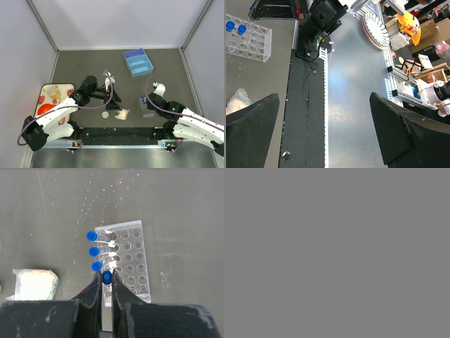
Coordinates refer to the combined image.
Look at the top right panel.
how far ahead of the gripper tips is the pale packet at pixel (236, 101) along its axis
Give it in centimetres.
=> Close to 6.8 cm.
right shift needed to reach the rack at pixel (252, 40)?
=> no
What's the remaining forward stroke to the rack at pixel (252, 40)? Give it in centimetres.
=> Something like 22.6 cm.
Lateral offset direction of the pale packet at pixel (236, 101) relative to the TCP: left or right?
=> Easy: left.
